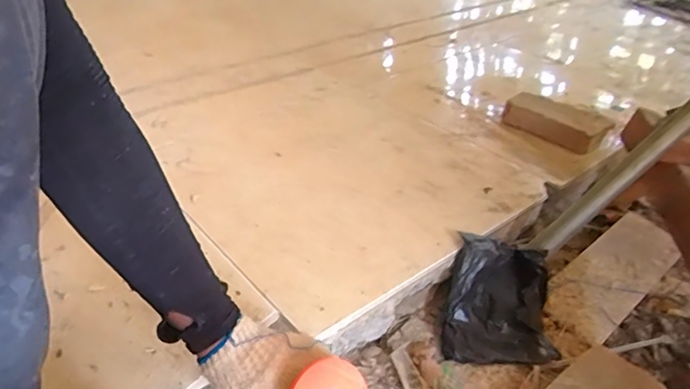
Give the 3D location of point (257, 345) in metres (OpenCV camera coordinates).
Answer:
(-0.070, 0.121, 0.412)

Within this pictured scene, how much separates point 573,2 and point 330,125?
1273 millimetres

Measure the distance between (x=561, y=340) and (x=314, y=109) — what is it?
2.060 feet

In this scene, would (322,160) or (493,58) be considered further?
(493,58)

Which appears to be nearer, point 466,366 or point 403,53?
point 466,366

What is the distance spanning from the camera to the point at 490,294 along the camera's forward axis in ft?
2.201

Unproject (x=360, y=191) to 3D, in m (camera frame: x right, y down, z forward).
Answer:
(0.024, -0.004, 0.791)

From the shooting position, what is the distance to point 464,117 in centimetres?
100.8

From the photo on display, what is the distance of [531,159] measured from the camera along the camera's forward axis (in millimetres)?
880

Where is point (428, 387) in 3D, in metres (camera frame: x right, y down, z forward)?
(0.097, 0.221, 0.590)

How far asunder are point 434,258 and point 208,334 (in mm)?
345

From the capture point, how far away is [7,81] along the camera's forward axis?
0.721 ft

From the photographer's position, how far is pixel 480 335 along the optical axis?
0.645 m

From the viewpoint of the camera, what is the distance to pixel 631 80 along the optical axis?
117.0cm

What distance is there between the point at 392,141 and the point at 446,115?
0.171 metres

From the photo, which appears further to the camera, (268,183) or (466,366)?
(268,183)

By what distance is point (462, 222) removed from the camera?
2.430 feet

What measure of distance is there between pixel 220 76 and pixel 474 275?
0.816 meters

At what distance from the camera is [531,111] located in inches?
37.29

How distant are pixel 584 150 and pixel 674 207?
259mm

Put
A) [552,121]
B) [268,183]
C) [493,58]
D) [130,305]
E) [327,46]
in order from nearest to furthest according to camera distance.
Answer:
1. [130,305]
2. [268,183]
3. [552,121]
4. [327,46]
5. [493,58]

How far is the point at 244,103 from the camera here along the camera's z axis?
1.059m

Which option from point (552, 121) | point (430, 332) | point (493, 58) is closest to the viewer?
point (430, 332)
